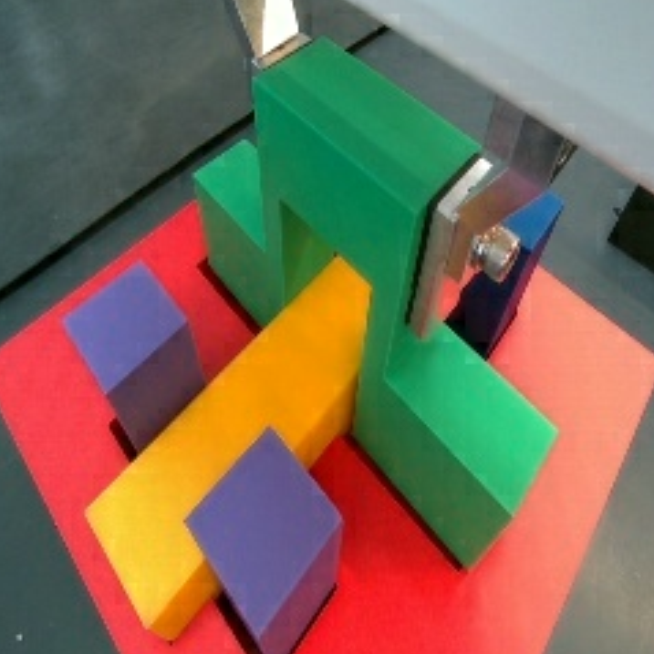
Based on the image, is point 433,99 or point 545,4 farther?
point 433,99

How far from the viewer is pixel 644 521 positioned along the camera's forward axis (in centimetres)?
22.3

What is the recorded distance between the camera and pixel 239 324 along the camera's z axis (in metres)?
0.208

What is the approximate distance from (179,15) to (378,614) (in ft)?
1.128

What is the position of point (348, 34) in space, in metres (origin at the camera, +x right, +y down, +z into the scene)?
(0.022, -0.222, 0.430)

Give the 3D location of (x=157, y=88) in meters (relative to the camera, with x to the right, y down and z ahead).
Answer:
(-0.130, -0.137, 0.325)

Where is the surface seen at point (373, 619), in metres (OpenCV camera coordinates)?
(0.016, 0.078, 0.151)

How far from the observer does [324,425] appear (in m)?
0.163

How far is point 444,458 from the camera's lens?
13.9 centimetres

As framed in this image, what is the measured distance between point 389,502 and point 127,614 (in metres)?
0.100

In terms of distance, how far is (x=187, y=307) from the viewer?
0.212 meters

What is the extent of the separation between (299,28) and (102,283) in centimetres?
14.2

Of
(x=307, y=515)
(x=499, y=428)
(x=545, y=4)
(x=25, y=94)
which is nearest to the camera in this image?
(x=545, y=4)

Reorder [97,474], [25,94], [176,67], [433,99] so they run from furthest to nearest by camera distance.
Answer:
[433,99], [176,67], [25,94], [97,474]

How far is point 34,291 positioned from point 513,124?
0.307 m

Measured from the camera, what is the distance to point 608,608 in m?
0.204

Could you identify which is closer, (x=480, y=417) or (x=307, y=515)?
(x=307, y=515)

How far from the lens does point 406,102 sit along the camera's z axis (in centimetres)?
12.5

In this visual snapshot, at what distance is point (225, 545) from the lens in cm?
10.8

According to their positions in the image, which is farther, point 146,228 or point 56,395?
point 146,228

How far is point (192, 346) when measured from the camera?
14.8 centimetres

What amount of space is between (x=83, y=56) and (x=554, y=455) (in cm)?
34.4

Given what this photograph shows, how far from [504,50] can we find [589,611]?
0.711 ft
